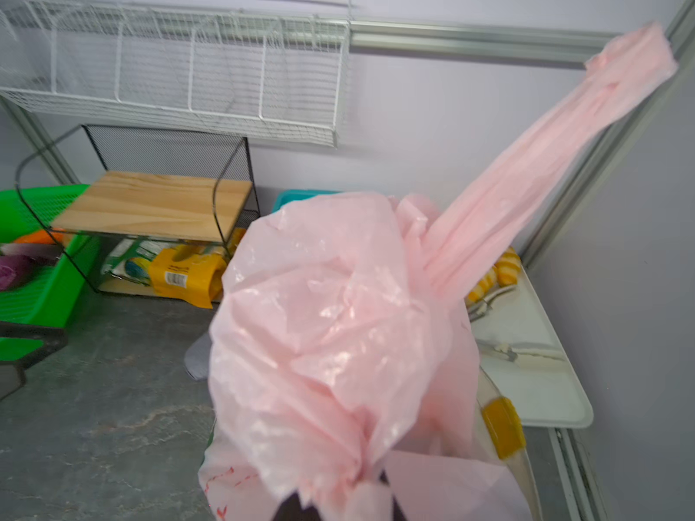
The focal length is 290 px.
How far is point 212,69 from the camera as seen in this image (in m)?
0.52

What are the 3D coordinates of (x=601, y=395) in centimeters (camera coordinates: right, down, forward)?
(40.8, 20.3, 49.4)

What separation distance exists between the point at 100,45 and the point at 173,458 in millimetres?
678

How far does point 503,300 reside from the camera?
0.59 metres

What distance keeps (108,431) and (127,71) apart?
1.948 feet

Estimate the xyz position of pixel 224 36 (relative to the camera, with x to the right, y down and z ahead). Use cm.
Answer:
(-20.5, -35.0, 46.8)

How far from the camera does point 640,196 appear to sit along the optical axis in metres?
0.46

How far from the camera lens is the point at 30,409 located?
0.43 meters

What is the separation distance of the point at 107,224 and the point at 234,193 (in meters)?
0.20

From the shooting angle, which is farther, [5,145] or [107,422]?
[5,145]

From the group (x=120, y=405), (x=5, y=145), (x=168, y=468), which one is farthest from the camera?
(x=5, y=145)

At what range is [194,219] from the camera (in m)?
0.47

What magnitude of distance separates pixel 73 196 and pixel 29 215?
113 mm

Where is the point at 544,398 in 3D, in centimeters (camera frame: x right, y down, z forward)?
(31.8, 21.0, 49.5)

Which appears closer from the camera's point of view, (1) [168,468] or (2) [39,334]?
(2) [39,334]

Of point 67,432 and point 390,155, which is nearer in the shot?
point 67,432

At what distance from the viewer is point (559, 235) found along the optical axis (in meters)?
0.63

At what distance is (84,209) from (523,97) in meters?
0.76

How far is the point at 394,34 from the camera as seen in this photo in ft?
1.44

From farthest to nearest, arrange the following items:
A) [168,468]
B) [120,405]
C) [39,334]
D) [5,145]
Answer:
[5,145], [120,405], [168,468], [39,334]

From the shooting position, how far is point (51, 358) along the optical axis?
1.579 feet

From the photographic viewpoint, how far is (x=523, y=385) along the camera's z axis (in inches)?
19.93

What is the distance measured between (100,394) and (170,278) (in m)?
0.19
